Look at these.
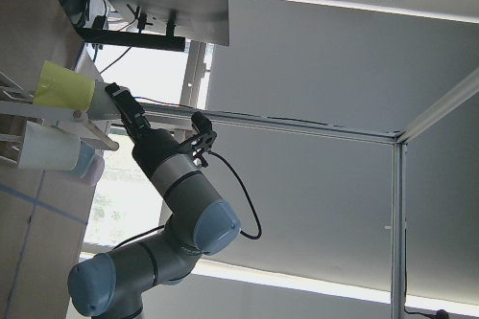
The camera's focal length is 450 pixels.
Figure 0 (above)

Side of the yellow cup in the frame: left.
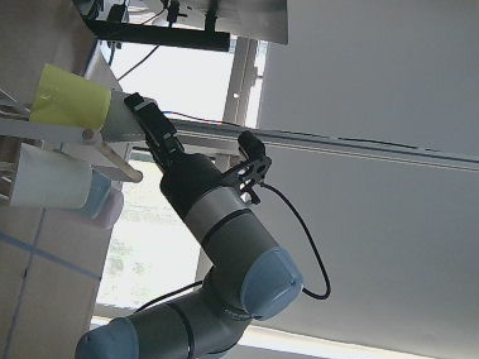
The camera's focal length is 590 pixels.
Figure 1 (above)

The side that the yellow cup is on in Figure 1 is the left.
